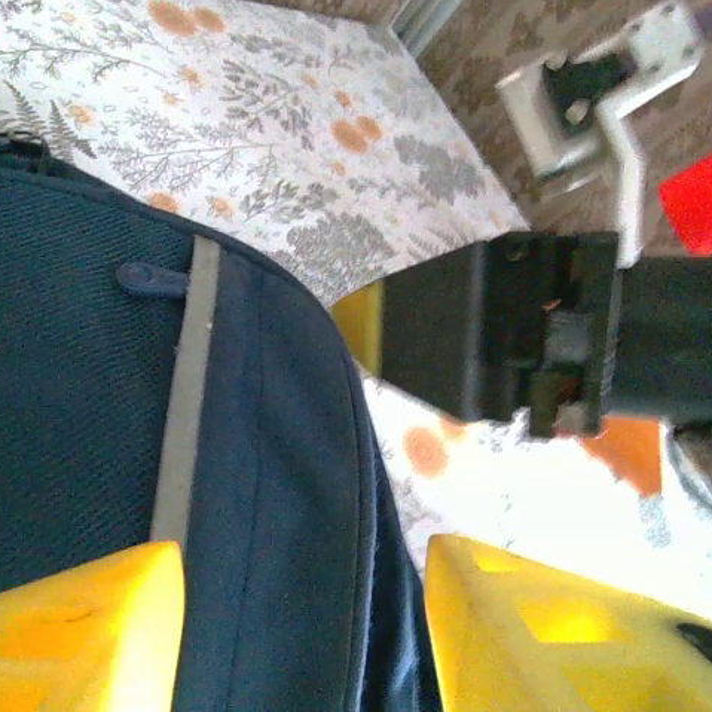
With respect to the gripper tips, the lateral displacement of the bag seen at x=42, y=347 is 7.8 centimetres left.
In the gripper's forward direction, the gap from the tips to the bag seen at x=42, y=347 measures 8.8 centimetres.
